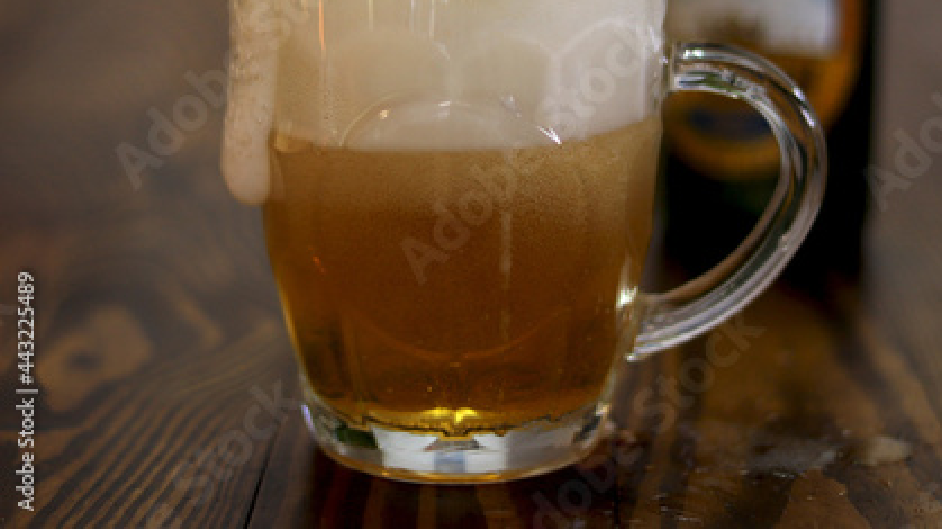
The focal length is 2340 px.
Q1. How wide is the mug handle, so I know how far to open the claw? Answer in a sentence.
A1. Width-wise, the mug handle comes in at 43 mm.

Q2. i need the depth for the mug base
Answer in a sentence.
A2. The distance from the camera to the mug base is 501 mm.

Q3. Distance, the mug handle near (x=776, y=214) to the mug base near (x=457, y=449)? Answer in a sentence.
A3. A string stretched from the mug handle near (x=776, y=214) to the mug base near (x=457, y=449) would measure 94 mm.

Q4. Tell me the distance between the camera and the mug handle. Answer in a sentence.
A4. The camera sees the mug handle at a depth of 536 mm.

